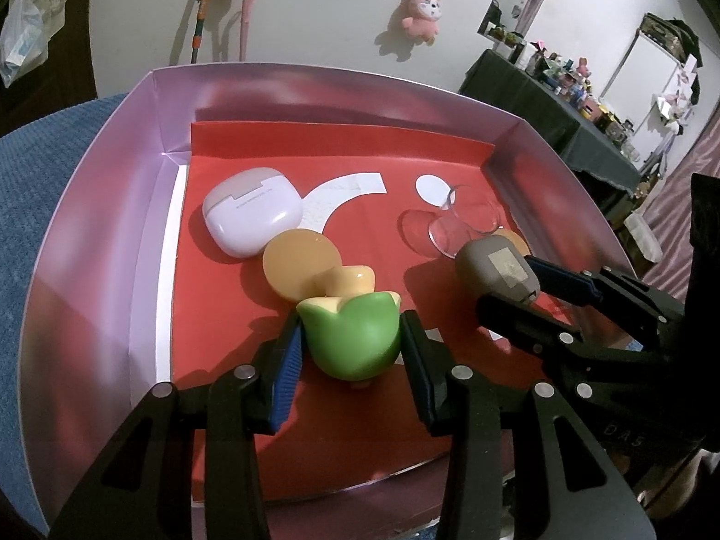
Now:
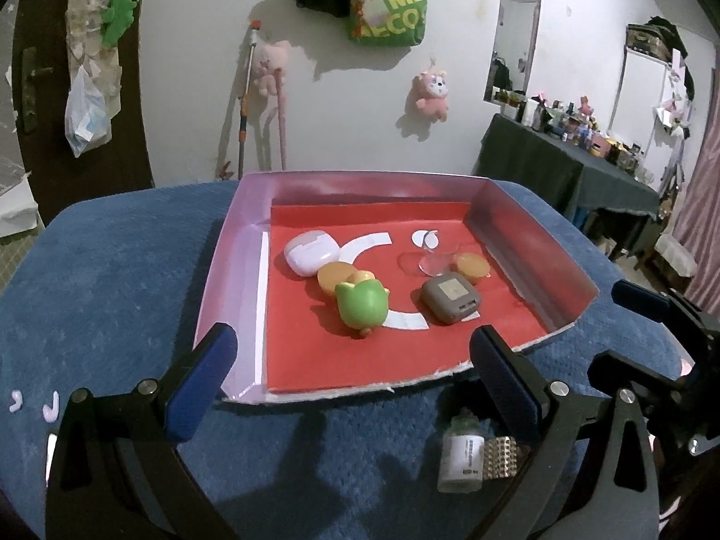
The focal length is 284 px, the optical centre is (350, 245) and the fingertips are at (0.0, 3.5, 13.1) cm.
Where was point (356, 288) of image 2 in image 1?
[343, 314]
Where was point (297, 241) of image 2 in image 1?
[227, 189]
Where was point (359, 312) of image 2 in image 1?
[350, 356]
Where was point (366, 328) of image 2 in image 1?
[364, 381]
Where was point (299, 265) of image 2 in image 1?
[228, 235]
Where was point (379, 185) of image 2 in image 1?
[368, 99]
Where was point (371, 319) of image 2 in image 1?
[372, 366]
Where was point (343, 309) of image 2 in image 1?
[318, 349]
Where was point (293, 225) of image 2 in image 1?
[228, 155]
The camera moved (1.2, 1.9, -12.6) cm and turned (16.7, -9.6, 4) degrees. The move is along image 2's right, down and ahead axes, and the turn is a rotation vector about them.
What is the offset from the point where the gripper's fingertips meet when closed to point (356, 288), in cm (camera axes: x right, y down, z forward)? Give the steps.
Match in image 1: (343, 314)
Lens distortion: small
Without the rotation = (343, 314) rotated by (-16.7, 9.6, -4) degrees = (402, 412)
Disparity in y = 412 - 288 = 124 px
Pixels from centre = 412 - 245 = 167 px
Depth = (focal length * move down - pixels from centre * move ahead) / disparity = (284 * 1.9 - 167 * (-12.6)) / 124 = (539.6 - (-2104.2)) / 124 = 2643.8 / 124 = 21.3 cm
Right of the camera = (x - centre x) * depth / focal length = (356 - 350) * 21.3 / 284 = 0.5 cm
Down from the camera = (y - centre y) * depth / focal length = (288 - 245) * 21.3 / 284 = 3.2 cm
From the fingertips = (right, down, depth) - fingertips = (0.5, 3.2, 21.3) - (0.0, 3.5, 13.1) = (0.5, -0.3, 8.2) cm
Between the fingers? no
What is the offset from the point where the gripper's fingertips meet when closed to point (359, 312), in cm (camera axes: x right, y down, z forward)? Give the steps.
Match in image 1: (350, 356)
Lens distortion: small
Without the rotation = (350, 356) rotated by (-16.7, 9.6, -4) degrees = (416, 469)
Disparity in y = 469 - 312 = 157 px
Pixels from centre = 469 - 245 = 224 px
Depth = (focal length * move down - pixels from centre * move ahead) / disparity = (284 * 1.9 - 224 * (-12.6)) / 157 = (539.6 - (-2822.4)) / 157 = 3362 / 157 = 21.4 cm
Right of the camera = (x - centre x) * depth / focal length = (359 - 350) * 21.4 / 284 = 0.7 cm
Down from the camera = (y - centre y) * depth / focal length = (312 - 245) * 21.4 / 284 = 5.0 cm
From the fingertips = (right, down, depth) - fingertips = (0.7, 5.0, 21.4) - (0.0, 3.5, 13.1) = (0.7, 1.5, 8.3) cm
Between the fingers? no
